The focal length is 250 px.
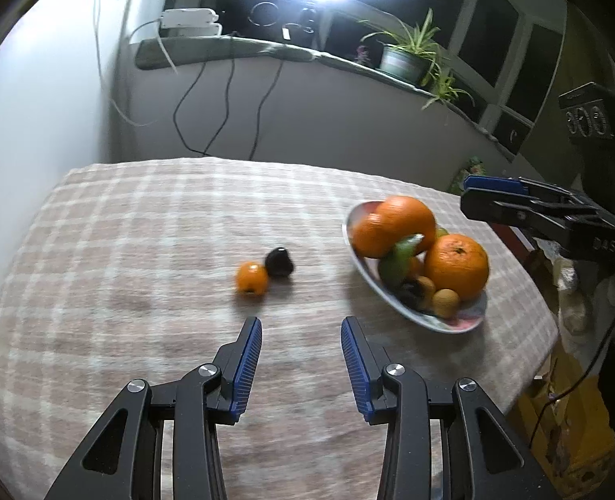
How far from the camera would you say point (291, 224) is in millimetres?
263

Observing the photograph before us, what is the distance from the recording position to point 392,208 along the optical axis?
0.737ft

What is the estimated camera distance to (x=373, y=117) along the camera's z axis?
616 mm

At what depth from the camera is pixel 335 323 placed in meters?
0.19

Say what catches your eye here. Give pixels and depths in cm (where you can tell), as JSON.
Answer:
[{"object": "power strip", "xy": [190, 21]}, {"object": "small orange fruit", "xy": [251, 278], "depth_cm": 17.7}, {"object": "dark fruit", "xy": [279, 263], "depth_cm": 19.7}, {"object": "floral plate", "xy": [462, 322], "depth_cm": 18.1}, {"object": "potted plant", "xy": [407, 60], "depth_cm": 53.7}]

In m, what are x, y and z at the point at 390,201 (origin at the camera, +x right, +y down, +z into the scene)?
(0.083, -0.049, 0.235)

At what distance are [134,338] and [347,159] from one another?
70.4 centimetres

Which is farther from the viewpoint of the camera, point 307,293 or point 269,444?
point 307,293

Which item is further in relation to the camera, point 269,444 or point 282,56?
point 282,56

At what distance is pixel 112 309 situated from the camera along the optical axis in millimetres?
138

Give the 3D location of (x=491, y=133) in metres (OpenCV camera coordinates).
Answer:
(1.635, -1.047, 1.556)

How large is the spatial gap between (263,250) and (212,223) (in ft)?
0.20

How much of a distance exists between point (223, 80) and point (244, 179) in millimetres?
334

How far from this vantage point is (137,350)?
0.13 metres

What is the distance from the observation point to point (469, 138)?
738mm

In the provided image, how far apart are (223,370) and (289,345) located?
0.09m

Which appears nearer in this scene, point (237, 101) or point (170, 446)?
point (170, 446)

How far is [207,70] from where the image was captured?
1.322 feet
